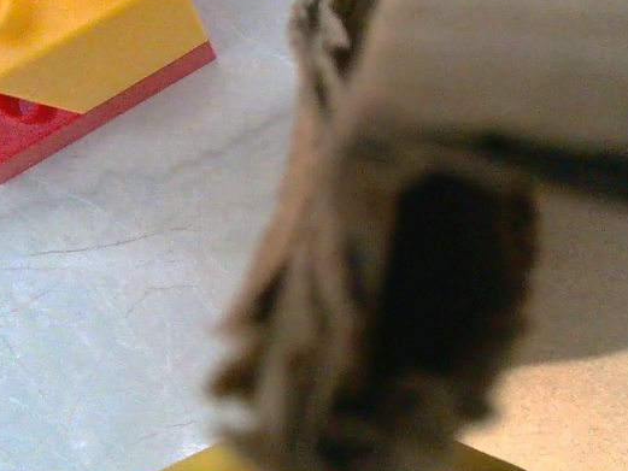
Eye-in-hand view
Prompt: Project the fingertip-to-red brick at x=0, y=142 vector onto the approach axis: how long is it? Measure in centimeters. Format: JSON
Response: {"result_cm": 3.2}

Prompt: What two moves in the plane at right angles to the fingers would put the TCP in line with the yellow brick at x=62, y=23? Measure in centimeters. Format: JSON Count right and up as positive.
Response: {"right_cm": -3.7, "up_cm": 7.2}

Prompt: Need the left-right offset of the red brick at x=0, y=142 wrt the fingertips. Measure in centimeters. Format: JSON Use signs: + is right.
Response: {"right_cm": -7.1}

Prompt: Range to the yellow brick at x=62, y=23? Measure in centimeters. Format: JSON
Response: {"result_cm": 6.3}

